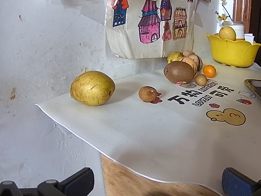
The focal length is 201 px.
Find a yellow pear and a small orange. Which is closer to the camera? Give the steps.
Yellow pear: at (91, 91), depth ≈ 27.1 cm
Small orange: at (209, 70), depth ≈ 49.4 cm
Comparison: 27.1 < 49.4
Answer: yellow pear
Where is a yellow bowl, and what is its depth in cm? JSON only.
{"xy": [233, 51], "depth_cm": 61.1}
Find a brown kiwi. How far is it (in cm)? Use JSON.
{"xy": [179, 72], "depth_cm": 40.9}
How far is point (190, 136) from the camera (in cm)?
24.2
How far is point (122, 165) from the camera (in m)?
0.191
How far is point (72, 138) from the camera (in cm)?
38.9
